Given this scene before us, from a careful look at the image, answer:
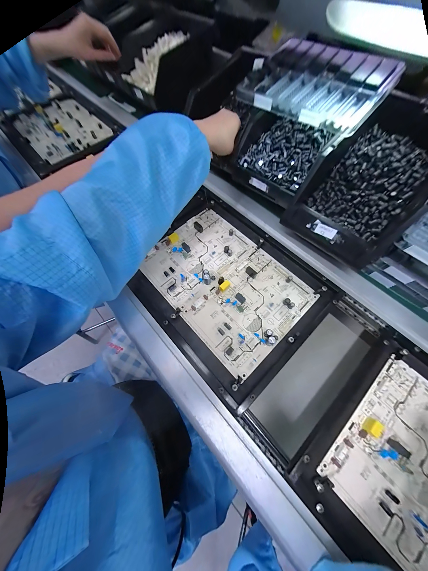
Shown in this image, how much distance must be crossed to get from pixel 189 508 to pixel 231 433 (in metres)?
0.21

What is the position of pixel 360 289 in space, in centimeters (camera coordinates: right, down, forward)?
(25.4, 0.7, 32.0)

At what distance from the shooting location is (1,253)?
6.25 inches

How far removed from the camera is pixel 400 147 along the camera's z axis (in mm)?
313

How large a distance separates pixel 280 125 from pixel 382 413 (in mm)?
508

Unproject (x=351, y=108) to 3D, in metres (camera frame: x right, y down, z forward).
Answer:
(0.217, -0.280, 0.291)

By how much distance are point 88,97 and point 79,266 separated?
0.77 meters

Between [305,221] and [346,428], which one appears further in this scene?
[305,221]

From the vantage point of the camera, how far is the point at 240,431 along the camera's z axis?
0.810ft

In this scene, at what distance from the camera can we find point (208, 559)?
2.289ft

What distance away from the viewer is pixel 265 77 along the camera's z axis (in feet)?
1.07

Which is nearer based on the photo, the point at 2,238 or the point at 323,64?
the point at 2,238

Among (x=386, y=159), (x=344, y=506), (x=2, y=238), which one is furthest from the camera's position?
(x=386, y=159)

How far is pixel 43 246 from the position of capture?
0.18 metres

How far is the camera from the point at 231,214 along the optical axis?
0.40 metres

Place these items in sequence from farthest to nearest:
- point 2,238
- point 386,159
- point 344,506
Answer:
point 386,159 → point 344,506 → point 2,238

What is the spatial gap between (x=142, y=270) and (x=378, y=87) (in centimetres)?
47.4

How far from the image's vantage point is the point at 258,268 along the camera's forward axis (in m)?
0.35

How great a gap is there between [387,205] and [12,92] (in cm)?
104.7

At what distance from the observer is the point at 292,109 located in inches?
12.17

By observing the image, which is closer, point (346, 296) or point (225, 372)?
point (225, 372)

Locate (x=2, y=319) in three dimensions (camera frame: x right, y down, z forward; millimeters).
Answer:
(-195, 31, 170)

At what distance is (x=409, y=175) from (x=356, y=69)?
7.42 inches
